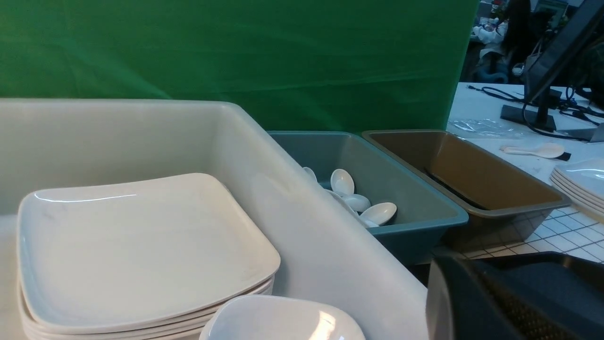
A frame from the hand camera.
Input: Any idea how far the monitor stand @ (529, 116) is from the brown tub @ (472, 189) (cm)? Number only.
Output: 82.7
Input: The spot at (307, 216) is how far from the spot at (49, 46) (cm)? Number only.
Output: 36.7
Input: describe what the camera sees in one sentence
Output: White plates stacked in a large white bin, with a teal bin of white spoons and a brown bin beside it, in front of a green cloth screen.
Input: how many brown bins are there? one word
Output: One
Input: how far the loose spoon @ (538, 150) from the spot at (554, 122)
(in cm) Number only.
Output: 35.3
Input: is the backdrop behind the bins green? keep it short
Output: Yes, it's green.
